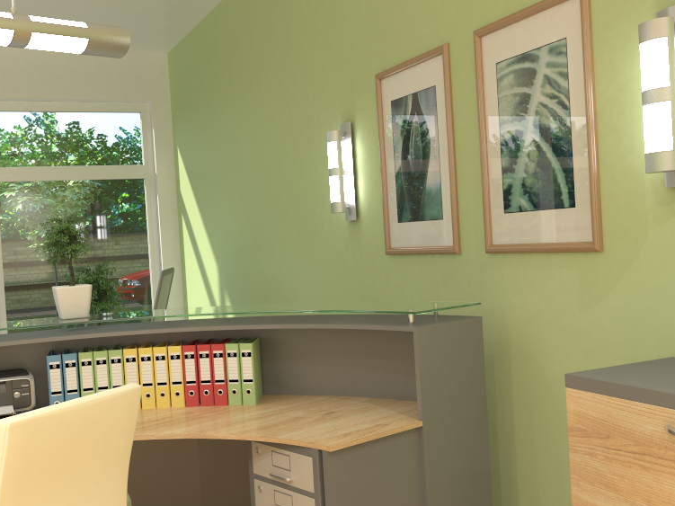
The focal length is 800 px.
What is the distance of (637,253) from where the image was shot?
2852 millimetres

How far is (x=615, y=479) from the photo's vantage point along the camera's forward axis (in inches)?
92.7

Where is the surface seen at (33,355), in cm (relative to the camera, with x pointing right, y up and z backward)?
(-144, -49, -373)

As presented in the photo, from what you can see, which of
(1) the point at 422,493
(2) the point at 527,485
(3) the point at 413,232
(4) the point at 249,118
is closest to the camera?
(1) the point at 422,493

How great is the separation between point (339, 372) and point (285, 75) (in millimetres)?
2641

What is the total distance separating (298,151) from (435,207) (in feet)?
5.64

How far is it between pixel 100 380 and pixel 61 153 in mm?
5043

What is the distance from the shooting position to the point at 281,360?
379cm

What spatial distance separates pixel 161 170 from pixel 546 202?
582 centimetres

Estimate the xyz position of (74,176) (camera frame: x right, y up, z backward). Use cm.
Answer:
(-270, 78, -807)

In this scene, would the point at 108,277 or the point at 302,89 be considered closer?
the point at 302,89

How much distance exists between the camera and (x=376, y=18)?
440 centimetres

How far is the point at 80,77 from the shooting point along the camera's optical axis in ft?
26.3

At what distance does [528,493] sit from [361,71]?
2.46 meters

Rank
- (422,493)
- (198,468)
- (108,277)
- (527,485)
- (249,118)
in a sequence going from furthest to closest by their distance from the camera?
(108,277), (249,118), (198,468), (527,485), (422,493)

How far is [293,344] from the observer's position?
3.77 metres

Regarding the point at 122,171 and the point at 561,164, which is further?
the point at 122,171

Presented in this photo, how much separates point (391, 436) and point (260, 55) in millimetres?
3766

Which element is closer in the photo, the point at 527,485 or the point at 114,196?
the point at 527,485

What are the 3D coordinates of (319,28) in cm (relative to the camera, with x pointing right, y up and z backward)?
(-11, 142, -504)

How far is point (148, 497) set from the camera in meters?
3.87

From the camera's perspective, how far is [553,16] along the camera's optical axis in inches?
124

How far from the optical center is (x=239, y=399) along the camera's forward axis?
11.8 feet
